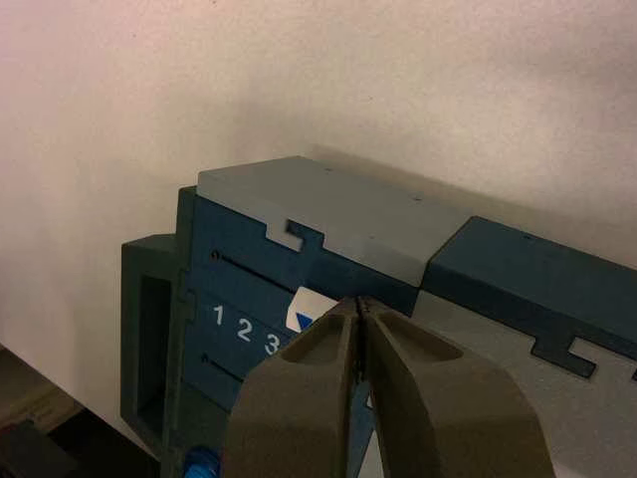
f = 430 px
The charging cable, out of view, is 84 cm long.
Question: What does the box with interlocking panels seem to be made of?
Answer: It seems to be made of plastic.

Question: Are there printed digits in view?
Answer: Yes, white digits.

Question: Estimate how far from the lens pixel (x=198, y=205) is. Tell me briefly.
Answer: Depth: 180 mm.

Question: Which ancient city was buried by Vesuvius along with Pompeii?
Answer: Herculaneum.

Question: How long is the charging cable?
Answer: The charging cable is 84 cm long.

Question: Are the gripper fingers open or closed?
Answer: Closed or nearly closed.

